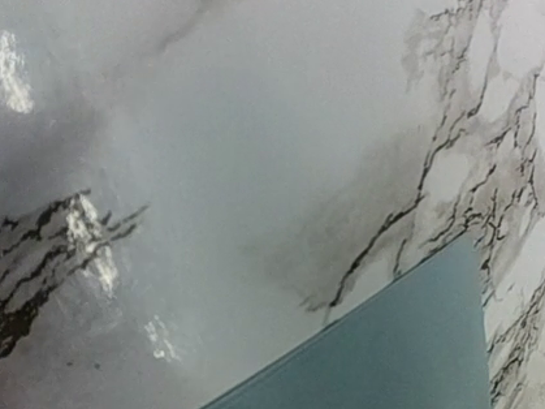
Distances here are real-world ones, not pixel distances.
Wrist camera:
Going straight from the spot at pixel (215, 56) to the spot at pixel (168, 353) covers 2.1 in.
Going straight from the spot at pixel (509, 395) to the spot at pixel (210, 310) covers 5.3 in.
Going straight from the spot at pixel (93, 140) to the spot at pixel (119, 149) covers 0.2 in.
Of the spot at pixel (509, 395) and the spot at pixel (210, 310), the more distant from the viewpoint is the spot at pixel (509, 395).
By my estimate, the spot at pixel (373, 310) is 3.9 in from the camera.
